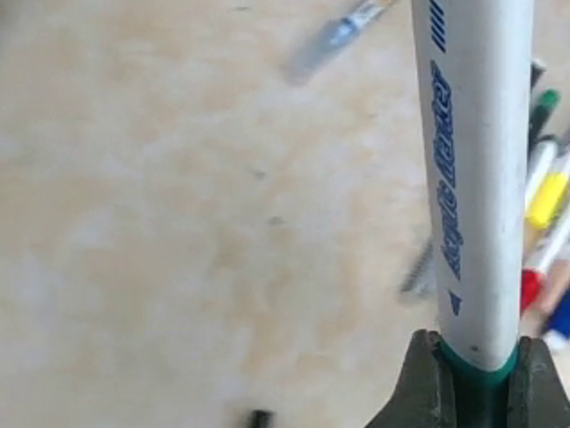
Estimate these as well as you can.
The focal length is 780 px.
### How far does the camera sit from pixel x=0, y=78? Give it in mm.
Depth: 390 mm.

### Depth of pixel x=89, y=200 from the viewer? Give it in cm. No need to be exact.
Somewhere near 37 cm.

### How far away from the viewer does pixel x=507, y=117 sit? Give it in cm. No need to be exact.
Pixel x=507, y=117 sits about 8 cm away.

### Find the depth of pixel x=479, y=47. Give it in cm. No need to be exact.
I'd estimate 8 cm.

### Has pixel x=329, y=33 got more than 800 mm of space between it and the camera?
No

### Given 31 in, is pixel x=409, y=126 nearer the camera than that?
Yes

